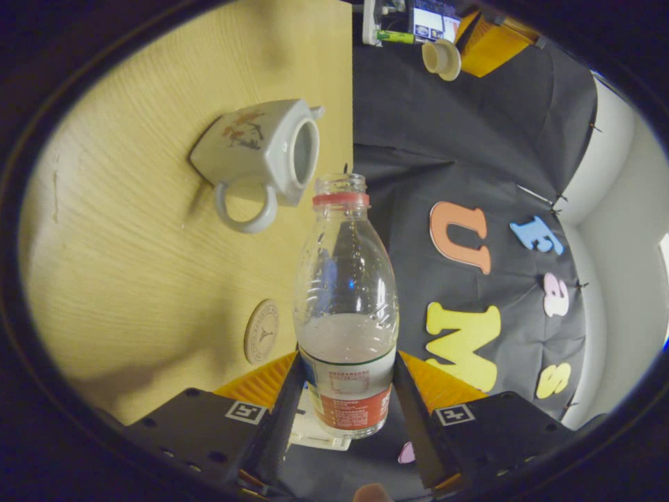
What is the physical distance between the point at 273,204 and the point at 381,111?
0.983 metres

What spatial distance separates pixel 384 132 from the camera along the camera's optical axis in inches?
34.52

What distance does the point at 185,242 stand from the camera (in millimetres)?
107

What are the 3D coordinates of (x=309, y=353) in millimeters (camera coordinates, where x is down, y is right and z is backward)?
(59, -14, -103)

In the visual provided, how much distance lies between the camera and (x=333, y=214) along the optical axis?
0.110 metres

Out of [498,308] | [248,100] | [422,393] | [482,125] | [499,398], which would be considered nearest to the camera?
[499,398]

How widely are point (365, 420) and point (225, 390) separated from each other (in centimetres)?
9.0

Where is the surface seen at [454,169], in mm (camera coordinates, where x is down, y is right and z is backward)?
(-465, 580, -910)

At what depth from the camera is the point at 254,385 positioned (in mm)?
87

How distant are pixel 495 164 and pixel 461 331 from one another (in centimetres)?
96.5

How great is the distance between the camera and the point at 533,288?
2.133ft

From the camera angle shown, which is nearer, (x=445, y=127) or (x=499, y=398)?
(x=499, y=398)

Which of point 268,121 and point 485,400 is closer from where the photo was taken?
point 485,400

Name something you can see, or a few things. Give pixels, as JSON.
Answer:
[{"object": "round brown coaster", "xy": [261, 332]}, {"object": "white teapot lid", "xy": [442, 58]}, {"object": "red neck ring", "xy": [341, 200]}]

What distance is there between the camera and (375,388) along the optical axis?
0.334 ft

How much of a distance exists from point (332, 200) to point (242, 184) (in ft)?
0.159

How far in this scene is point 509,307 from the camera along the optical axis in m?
0.613

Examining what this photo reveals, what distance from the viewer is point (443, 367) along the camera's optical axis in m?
0.520
